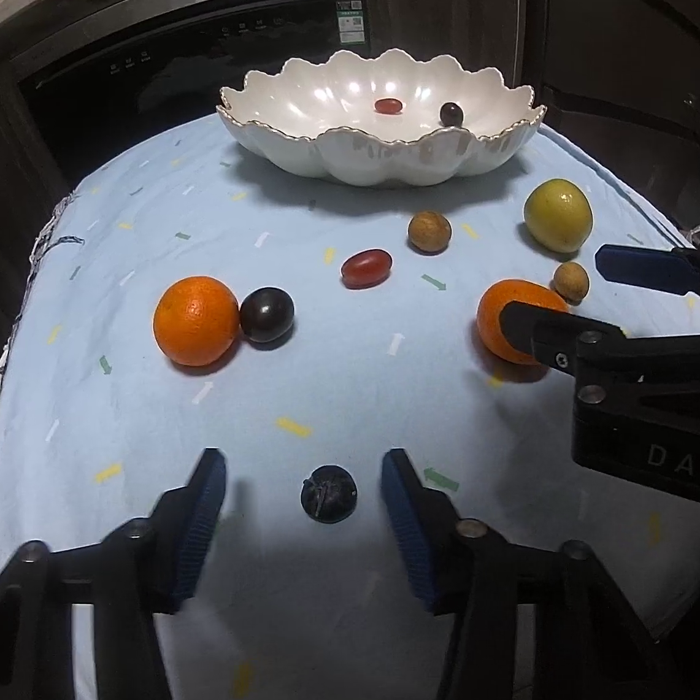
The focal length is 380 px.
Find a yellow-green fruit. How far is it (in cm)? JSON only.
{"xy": [557, 213], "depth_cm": 17.6}
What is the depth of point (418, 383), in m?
0.17
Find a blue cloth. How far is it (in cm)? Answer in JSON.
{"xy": [302, 634], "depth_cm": 11.2}
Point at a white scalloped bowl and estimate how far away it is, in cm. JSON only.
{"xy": [312, 119], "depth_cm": 33.9}
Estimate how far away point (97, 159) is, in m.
0.54
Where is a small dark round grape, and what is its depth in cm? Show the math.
Position in the image: (268, 307)
Opposite edges: (267, 287), (267, 342)
Size in the image = 342 − 287 = 55 px
True size ≈ 2.7 cm
Distance = focal length × true size ÷ size in the image = 380 × 2.7 ÷ 55 = 18.7 cm
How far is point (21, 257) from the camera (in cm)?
46.7
